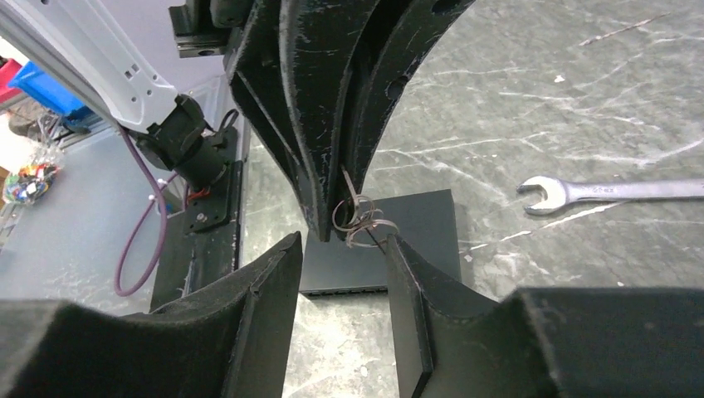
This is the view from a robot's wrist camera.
Please estimate the fingertips' distance from the wrench. Answer in centimeters. Format: JSON
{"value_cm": 28.3}
